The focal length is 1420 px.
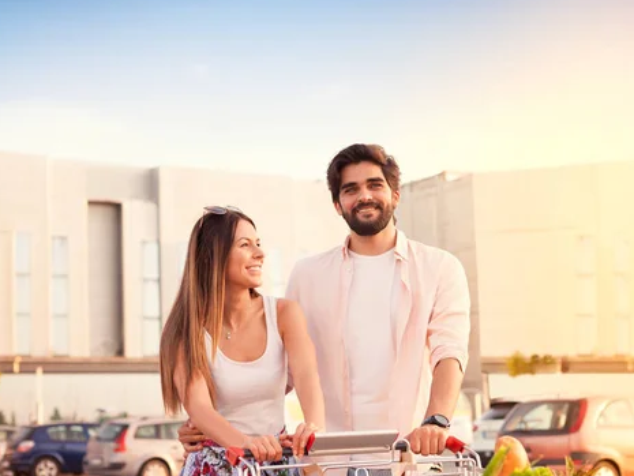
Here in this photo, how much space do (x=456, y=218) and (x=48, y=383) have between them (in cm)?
1571

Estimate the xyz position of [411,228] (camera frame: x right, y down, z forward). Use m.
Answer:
(2.71, -0.28, 40.91)

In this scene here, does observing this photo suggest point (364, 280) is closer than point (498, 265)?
Yes

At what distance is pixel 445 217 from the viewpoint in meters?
44.2

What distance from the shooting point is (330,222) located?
58072mm

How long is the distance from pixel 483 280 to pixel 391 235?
4985 cm

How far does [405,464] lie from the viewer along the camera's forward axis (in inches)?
143

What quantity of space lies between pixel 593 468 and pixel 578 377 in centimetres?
5039

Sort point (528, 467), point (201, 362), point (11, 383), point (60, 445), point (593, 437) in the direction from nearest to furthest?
point (528, 467), point (201, 362), point (593, 437), point (60, 445), point (11, 383)

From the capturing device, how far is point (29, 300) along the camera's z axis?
50.6 meters

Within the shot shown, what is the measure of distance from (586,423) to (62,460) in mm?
14333

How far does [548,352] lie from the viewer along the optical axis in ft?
176

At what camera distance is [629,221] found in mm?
52657

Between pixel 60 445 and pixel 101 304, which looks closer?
pixel 60 445

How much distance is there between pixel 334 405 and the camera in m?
4.39

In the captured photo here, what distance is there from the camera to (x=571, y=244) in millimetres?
52921

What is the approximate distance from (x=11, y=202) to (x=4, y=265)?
2.31m

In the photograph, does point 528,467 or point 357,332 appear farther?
point 357,332

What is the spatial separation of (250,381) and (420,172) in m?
43.4

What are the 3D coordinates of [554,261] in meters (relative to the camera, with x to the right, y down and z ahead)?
(8.86, 0.87, 52.92)

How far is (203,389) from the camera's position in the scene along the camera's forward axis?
3.95m

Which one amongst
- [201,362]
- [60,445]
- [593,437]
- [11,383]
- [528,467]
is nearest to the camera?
[528,467]

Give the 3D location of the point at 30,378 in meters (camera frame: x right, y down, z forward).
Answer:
(-10.12, 4.96, 50.26)
